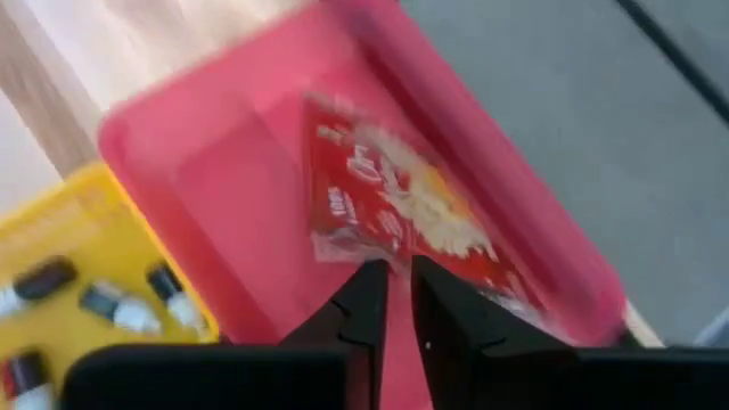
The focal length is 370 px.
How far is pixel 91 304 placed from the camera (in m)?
0.218

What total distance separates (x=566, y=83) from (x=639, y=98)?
0.071m

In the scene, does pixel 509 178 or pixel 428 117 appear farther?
pixel 428 117

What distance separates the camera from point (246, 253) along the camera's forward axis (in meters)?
0.254

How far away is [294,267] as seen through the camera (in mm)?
256

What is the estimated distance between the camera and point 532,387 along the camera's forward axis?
42 mm

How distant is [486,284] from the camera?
0.257 meters

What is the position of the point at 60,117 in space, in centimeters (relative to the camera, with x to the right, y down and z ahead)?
(-21.3, -6.3, 25.8)

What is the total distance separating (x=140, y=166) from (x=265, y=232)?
0.086 metres

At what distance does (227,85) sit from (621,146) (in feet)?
1.047

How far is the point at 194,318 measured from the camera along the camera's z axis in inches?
8.86

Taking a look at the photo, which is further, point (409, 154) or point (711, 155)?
point (711, 155)

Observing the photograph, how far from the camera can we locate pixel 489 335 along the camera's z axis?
2.42 inches

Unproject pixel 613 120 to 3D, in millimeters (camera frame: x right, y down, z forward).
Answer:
(217, -77, 323)

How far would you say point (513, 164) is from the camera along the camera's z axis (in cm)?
22.5

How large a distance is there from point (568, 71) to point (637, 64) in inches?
2.84

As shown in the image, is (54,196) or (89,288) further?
(89,288)

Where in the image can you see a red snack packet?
(399, 205)
